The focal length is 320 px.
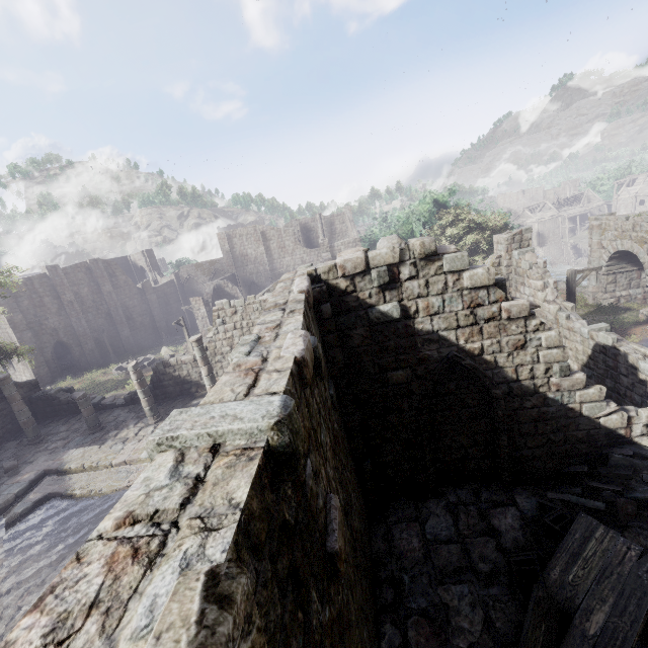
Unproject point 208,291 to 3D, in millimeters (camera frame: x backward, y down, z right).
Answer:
(-38219, -3882, -13675)

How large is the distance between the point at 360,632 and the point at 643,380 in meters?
11.3

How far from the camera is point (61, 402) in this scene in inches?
773

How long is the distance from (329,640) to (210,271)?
164ft

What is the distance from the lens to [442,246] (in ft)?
23.3

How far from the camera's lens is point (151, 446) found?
176cm

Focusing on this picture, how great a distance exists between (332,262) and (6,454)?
21.1m

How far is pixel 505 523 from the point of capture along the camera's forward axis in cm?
791

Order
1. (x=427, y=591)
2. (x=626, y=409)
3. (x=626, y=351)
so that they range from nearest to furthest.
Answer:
(x=427, y=591) → (x=626, y=409) → (x=626, y=351)

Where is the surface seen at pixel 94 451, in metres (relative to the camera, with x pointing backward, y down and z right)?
(-14.61, 5.73, -10.34)

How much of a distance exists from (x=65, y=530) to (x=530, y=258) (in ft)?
70.1

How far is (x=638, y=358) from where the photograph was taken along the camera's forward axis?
10.0 meters

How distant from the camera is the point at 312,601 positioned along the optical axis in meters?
2.07

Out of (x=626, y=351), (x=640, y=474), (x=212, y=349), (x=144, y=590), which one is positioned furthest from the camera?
(x=212, y=349)

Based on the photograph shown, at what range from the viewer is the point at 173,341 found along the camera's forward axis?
44.9 metres

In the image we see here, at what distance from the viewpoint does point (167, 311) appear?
4684 cm

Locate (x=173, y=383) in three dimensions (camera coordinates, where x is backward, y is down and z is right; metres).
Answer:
(-18.95, 3.46, -8.80)

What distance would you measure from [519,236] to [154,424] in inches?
811

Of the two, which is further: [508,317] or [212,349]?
[212,349]

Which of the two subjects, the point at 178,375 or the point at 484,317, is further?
the point at 178,375

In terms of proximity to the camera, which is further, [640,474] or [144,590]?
[640,474]

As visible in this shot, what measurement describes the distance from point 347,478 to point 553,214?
90.1 m

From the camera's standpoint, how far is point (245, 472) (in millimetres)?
1456
